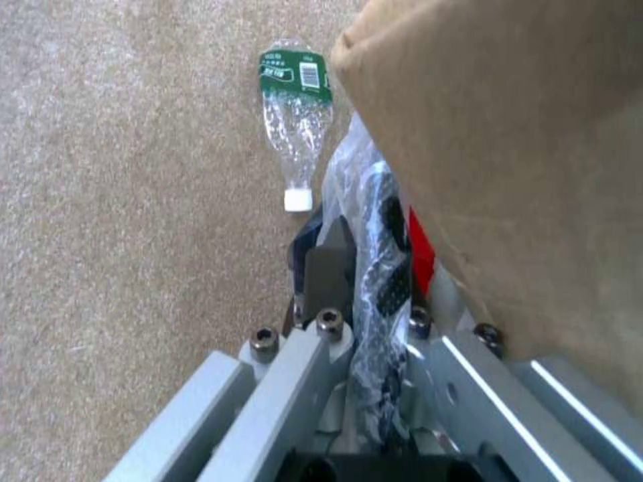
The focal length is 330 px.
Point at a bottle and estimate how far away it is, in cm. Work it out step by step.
Location: (293, 77)
Endpoints: (266, 128), (331, 121)
Span in pixels = √((331 - 266)² + (128 - 121)²) = 65 px
Actual span ≈ 7.7 cm
Distance = focal length × actual span / span in pixels = 330 × 7.7 / 65 = 39.1 cm
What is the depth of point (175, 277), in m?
0.340
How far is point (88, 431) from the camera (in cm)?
29.4
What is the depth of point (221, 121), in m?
0.383
